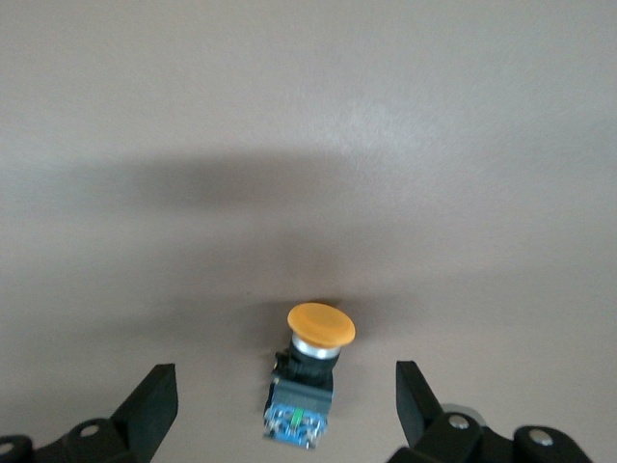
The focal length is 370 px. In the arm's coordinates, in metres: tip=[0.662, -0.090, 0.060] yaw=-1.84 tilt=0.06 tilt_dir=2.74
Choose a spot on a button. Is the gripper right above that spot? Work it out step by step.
Button: pixel (310, 371)
Where the gripper would land: (291, 328)
Error right in the image ~ 0.010 m
Error up in the image ~ -0.024 m
Image right, in the arm's axes = (cos(yaw), sin(yaw)) = (cos(-1.84), sin(-1.84)) = (-0.266, -0.964)
Image up, in the arm's axes = (-sin(yaw), cos(yaw)) = (0.964, -0.266)
Move = error right * image right + error up * image up = 0.010 * (-0.266, -0.964) + (-0.024) * (0.964, -0.266) = (-0.026, -0.003) m
Goal = tip + move = (0.662, -0.090) + (-0.026, -0.003) = (0.636, -0.093) m
Length of the move = sqrt((-0.026)**2 + (-0.003)**2) = 0.026 m
Lined up (within 0.02 m)? 0.026 >= 0.02, so no
